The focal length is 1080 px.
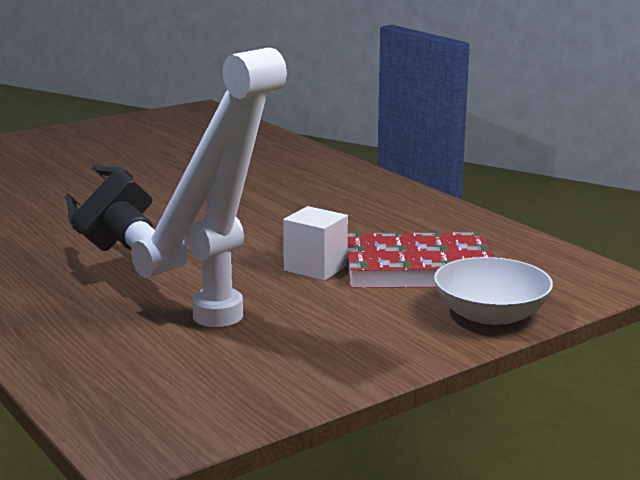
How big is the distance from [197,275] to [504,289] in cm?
46.2

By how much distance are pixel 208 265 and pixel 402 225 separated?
490 mm

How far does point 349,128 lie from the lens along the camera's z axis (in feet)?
14.532

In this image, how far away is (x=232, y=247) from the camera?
145.6 cm

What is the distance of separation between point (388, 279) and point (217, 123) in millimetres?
402

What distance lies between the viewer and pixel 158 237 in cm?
145.5

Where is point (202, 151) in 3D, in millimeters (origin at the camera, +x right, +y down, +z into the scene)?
(-149, -112, 1367)

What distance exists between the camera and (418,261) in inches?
63.89

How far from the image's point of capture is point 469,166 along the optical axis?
414.9 centimetres

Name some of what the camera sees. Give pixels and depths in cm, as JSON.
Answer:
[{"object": "book", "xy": [407, 257], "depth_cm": 163.7}]

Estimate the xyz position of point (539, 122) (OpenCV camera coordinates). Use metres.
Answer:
(0.812, -0.435, 3.993)

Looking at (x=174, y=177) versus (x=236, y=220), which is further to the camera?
(x=174, y=177)

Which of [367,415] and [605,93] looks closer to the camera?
[367,415]

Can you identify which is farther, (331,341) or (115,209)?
(115,209)

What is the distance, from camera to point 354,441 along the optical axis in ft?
7.658

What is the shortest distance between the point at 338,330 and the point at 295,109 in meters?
3.142

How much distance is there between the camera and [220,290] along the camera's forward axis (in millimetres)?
1470

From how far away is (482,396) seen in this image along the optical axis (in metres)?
2.514
